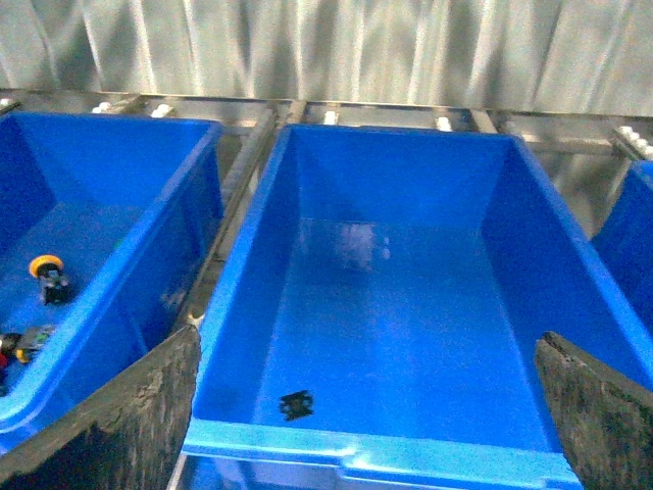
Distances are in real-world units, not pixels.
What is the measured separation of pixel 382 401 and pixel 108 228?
53.9cm

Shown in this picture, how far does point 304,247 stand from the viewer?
0.670 m

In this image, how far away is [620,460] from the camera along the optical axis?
0.075 metres

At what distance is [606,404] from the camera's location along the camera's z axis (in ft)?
0.253

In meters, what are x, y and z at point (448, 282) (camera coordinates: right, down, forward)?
(0.184, 0.047, 0.614)

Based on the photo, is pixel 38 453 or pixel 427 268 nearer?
pixel 38 453

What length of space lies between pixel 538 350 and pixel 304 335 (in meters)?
0.449

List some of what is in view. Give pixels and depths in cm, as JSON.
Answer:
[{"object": "yellow-orange cap", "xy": [46, 272], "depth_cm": 56.1}]

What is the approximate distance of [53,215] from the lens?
0.716 m

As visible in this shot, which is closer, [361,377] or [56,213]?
[361,377]

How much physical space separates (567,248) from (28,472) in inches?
18.73

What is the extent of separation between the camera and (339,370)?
19.28 inches

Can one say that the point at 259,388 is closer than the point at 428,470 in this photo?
No

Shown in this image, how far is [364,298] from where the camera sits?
58.6 centimetres

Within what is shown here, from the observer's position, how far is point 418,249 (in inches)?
26.41

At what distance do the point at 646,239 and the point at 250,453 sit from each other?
1.806 feet

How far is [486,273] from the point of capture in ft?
2.070

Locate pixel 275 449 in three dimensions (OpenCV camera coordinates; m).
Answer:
(-0.030, 0.118, 0.240)
